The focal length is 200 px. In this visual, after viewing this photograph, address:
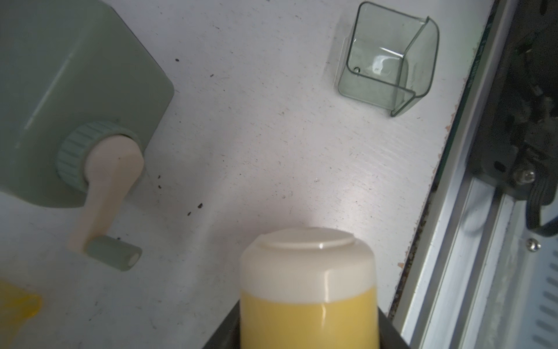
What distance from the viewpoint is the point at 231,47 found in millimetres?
148

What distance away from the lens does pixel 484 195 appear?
0.158 meters

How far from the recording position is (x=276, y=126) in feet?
0.477

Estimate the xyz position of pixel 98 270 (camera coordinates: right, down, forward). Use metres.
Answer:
(-0.122, 0.051, 0.123)

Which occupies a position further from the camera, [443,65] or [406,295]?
[443,65]

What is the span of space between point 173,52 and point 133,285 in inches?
5.99

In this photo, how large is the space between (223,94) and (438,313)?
220 millimetres

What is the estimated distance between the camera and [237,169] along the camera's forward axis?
13.9 cm

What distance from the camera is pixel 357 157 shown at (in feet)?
0.492

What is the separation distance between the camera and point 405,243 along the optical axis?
0.489 feet

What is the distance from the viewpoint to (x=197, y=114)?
0.459ft

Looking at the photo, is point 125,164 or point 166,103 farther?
point 166,103

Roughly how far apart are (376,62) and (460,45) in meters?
0.082

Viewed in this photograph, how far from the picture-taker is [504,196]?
159mm

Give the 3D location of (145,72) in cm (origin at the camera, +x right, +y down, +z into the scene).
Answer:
(-8.2, -5.9, 11.1)

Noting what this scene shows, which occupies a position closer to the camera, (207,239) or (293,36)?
(207,239)

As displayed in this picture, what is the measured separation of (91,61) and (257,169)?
9.4 cm

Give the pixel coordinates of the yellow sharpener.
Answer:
(308, 286)
